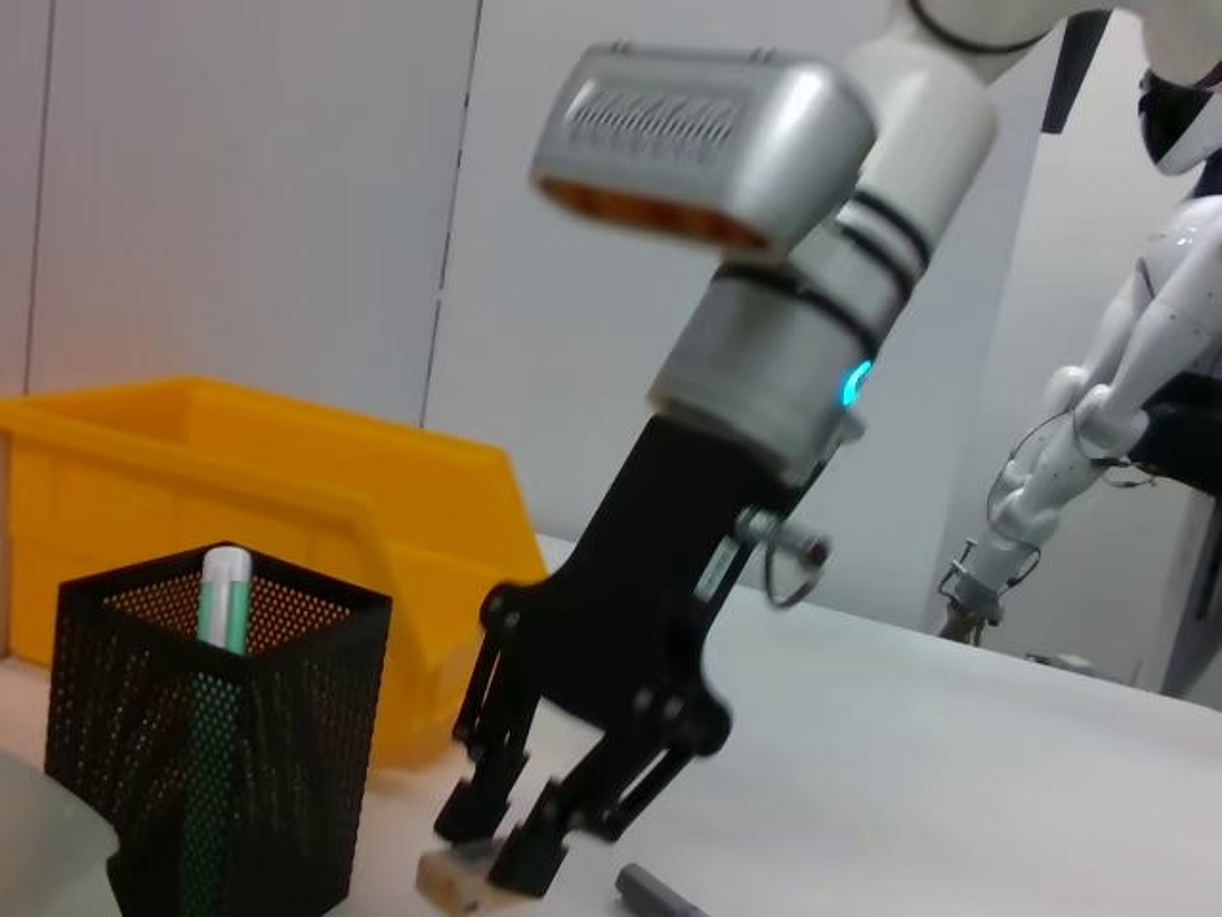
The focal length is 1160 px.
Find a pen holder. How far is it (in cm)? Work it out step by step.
Pixel: (222, 759)
Endpoints: (47, 721), (369, 750)
Apparent size = sqrt((369 - 47)**2 + (750 - 721)**2) = 323 px
Real size ~ 9.6 cm
Depth = focal length * real size / apparent size = 1160 * 9.6 / 323 = 34.5 cm
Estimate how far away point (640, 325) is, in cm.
85.5
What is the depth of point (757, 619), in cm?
76.3
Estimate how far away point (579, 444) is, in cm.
88.1
